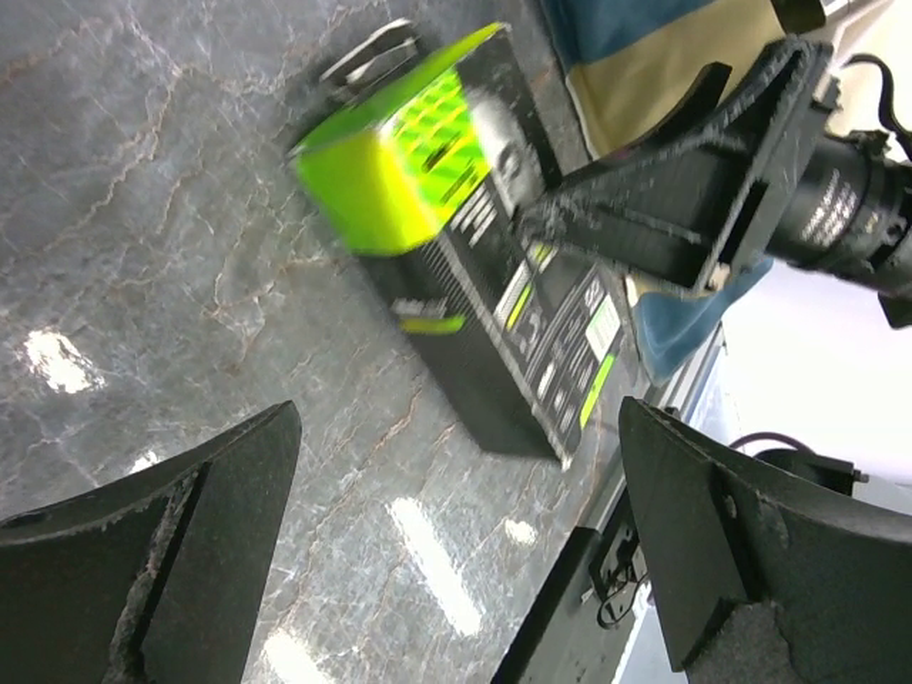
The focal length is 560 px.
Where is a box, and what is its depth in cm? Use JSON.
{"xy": [422, 167], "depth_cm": 19.5}
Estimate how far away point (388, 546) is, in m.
0.25
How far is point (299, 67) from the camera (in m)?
0.22
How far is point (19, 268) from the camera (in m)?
0.15
